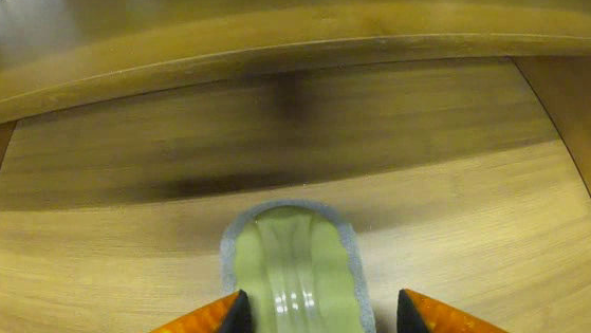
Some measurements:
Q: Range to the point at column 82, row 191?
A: 8.3 inches.
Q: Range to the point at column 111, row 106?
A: 9.9 inches.
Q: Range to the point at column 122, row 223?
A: 7.8 inches.
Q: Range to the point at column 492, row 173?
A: 8.0 inches.
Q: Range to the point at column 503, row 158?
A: 8.3 inches.
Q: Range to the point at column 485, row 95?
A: 9.4 inches.
